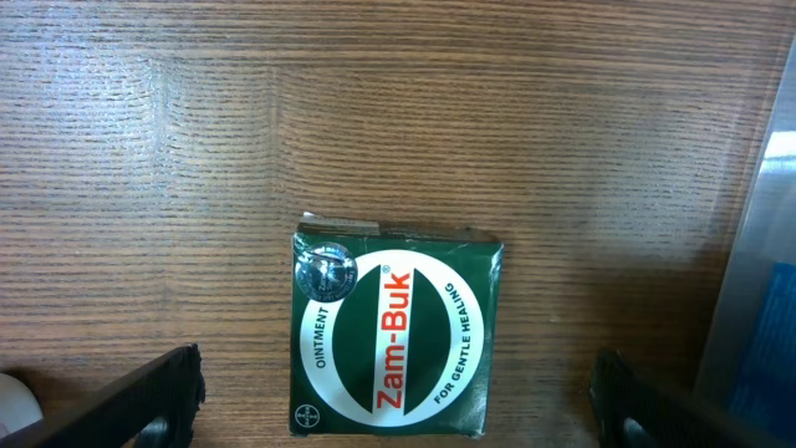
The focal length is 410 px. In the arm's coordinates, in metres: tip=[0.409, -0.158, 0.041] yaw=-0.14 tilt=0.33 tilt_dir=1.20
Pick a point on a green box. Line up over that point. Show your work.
Green box: at (396, 285)
Going straight down, the gripper lands at: (388, 323)
Error right in the picture ~ 0.002 m
Error up in the picture ~ 0.011 m
Picture right, in the arm's axes = (cos(yaw), sin(yaw)) = (cos(-0.14), sin(-0.14)) = (0.990, -0.140)
Picture up, in the arm's axes = (-sin(yaw), cos(yaw)) = (0.140, 0.990)
Move = error right * picture right + error up * picture up = 0.002 * (0.990, -0.140) + 0.011 * (0.140, 0.990) = (0.004, 0.011) m
Goal = tip + move = (0.409, -0.158) + (0.004, 0.011) = (0.413, -0.147) m
Distance to move = sqrt(0.004**2 + 0.011**2) = 0.012 m
Lined up before moving (within 0.02 m)? 0.012 < 0.02, so yes
